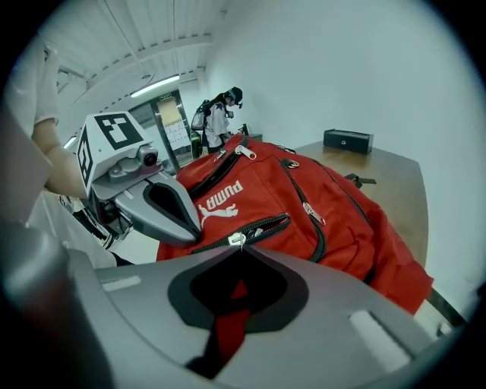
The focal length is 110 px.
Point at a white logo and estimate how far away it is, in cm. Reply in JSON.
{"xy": [223, 194], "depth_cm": 17.0}
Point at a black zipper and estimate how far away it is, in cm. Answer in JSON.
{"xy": [247, 229], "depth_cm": 13.1}
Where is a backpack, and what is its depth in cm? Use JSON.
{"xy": [267, 196], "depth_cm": 15.4}
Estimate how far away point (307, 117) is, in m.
0.762
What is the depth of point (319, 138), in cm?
75.5
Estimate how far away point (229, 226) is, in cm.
13.8
